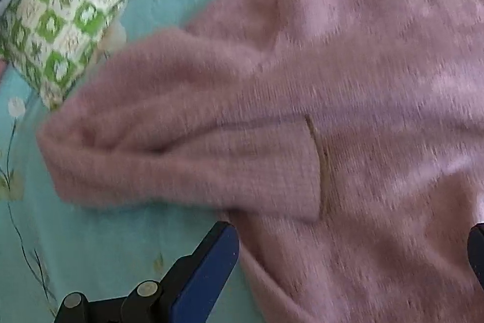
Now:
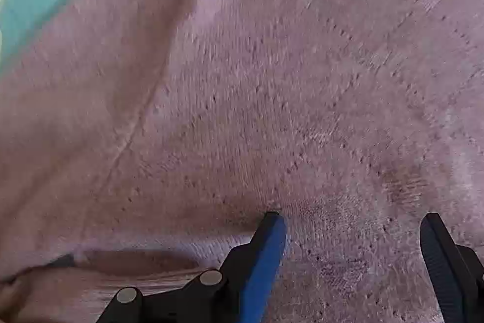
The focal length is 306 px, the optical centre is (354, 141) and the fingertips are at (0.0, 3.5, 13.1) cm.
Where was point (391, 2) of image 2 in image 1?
[402, 13]
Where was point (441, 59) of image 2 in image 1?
[438, 41]
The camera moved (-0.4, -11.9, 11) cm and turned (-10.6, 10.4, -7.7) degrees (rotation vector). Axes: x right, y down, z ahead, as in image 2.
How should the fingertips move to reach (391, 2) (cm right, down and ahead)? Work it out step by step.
Match in image 1: (402, 13)
Lens distortion: too large to triangulate
Estimated depth ≈ 17.1 cm
Right of the camera ≈ 2.3 cm
Down from the camera ≈ -8.4 cm
From the fingertips = (right, down, depth) - fingertips = (2.3, -8.4, 17.1) - (0.0, 3.5, 13.1) = (2.3, -11.9, 4.0) cm
Would the fingertips close on that exact spot? no
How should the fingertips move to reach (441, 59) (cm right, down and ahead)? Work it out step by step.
Match in image 1: (438, 41)
Lens distortion: too large to triangulate
Estimated depth ≈ 17.5 cm
Right of the camera ≈ 5.3 cm
Down from the camera ≈ -5.0 cm
From the fingertips = (right, down, depth) - fingertips = (5.3, -5.0, 17.5) - (0.0, 3.5, 13.1) = (5.3, -8.5, 4.4) cm
Would the fingertips close on that exact spot? no
